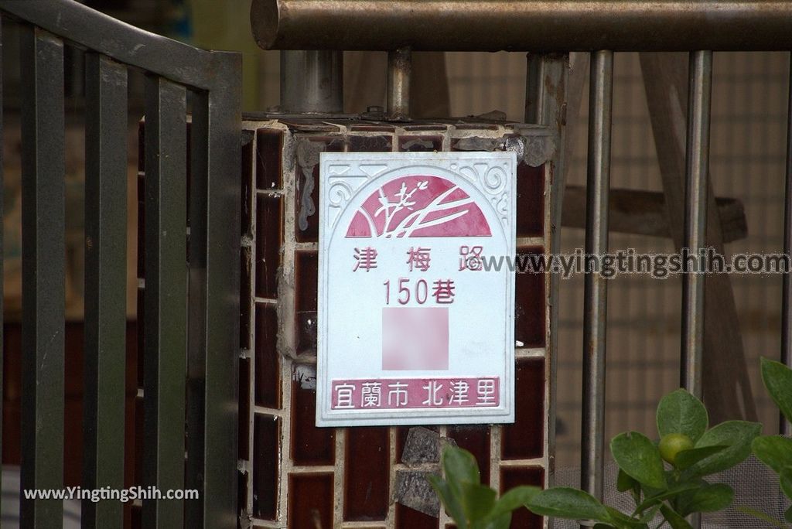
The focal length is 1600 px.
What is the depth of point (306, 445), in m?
1.422
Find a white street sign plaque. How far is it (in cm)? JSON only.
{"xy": [416, 290], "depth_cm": 143.3}
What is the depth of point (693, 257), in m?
1.495
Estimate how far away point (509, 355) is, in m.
1.457
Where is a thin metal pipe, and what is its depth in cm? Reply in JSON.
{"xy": [596, 278], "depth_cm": 149.7}
